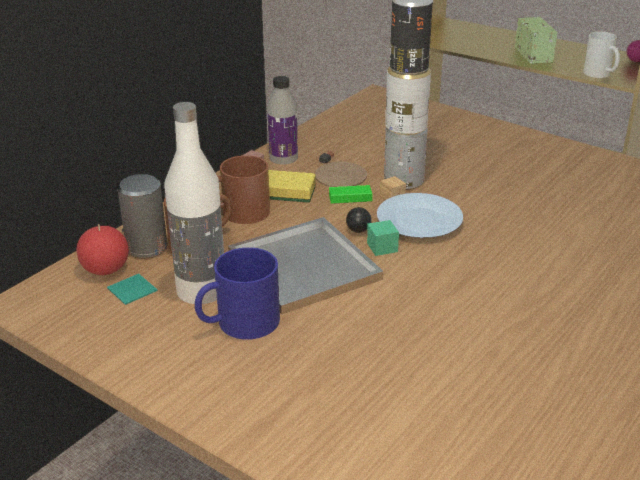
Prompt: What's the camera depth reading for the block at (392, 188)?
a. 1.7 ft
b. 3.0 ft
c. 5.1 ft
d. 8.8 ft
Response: c

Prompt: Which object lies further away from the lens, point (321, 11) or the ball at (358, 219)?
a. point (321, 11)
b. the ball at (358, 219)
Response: a

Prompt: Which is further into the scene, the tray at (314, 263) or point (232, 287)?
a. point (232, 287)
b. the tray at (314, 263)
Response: b

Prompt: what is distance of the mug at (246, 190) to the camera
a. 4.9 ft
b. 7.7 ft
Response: a

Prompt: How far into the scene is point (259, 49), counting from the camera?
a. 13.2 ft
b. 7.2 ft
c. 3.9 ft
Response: b

